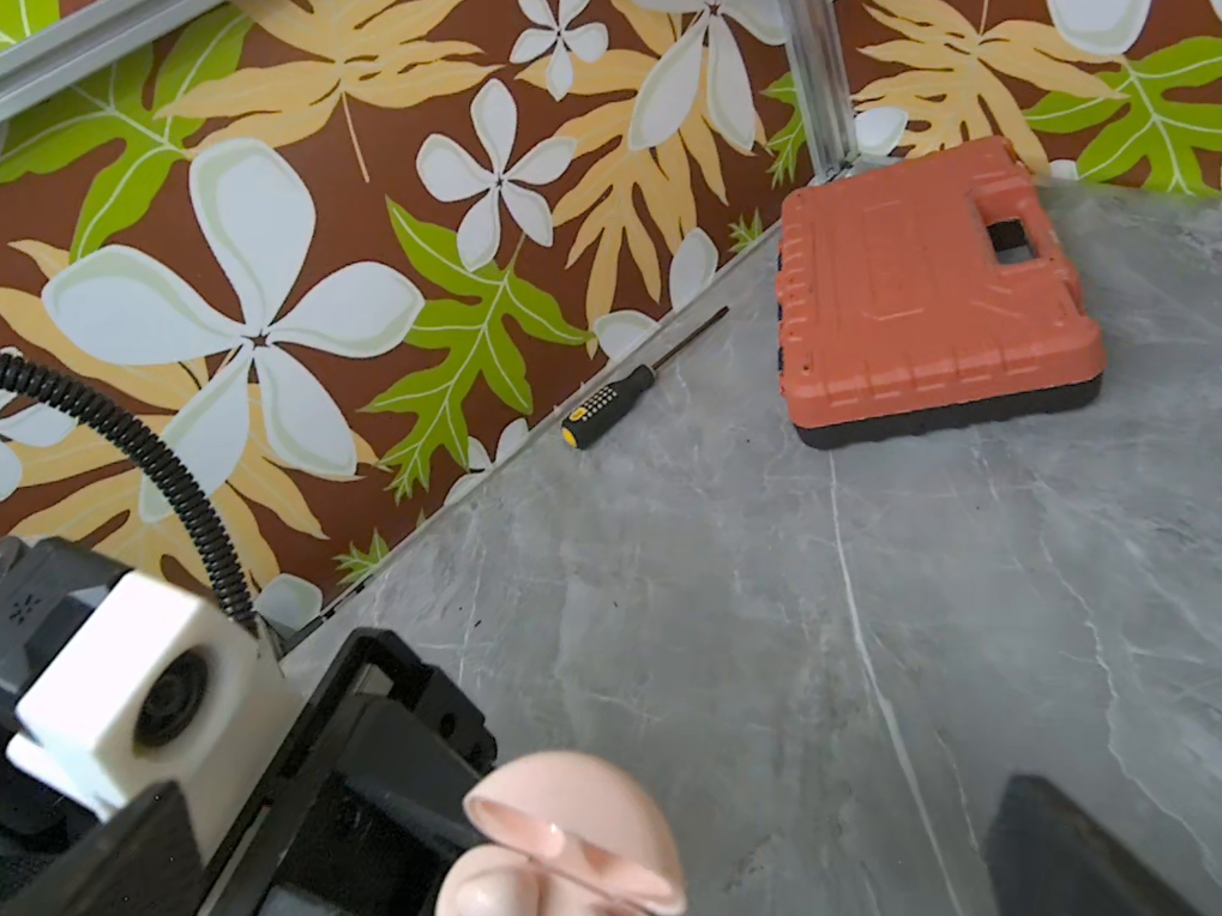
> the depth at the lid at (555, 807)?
Somewhere near 161mm.
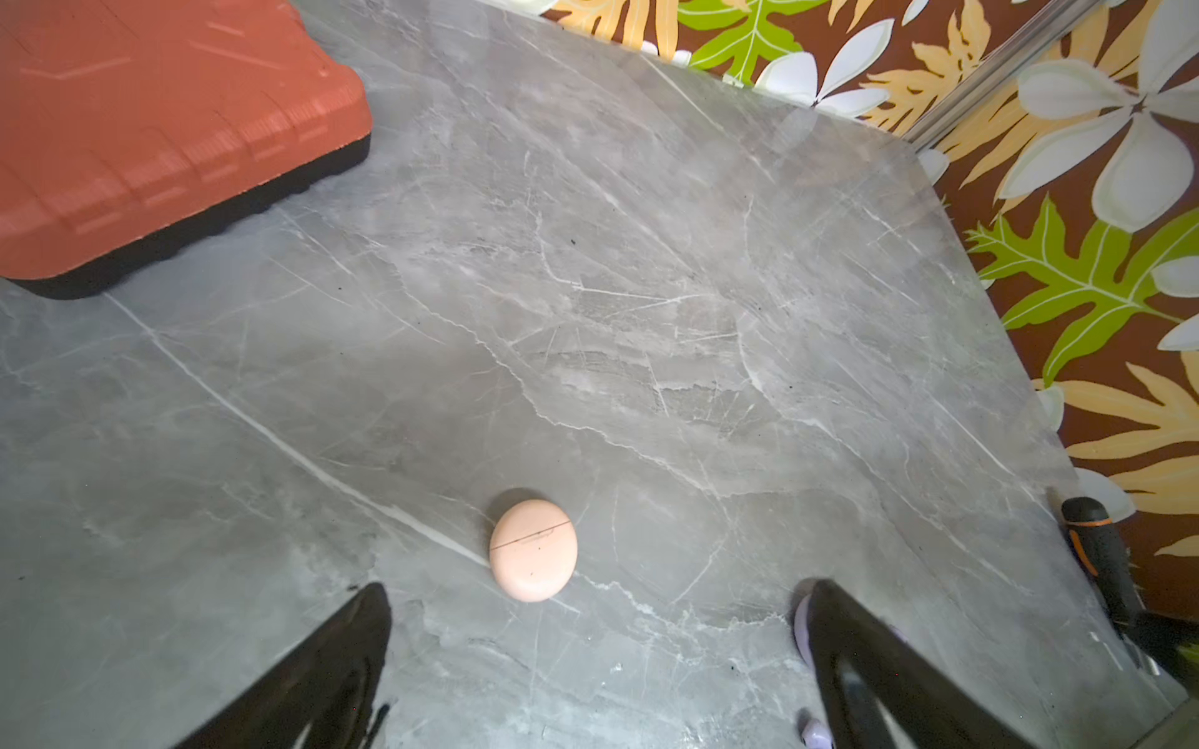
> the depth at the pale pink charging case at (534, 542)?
Somewhere near 233mm.
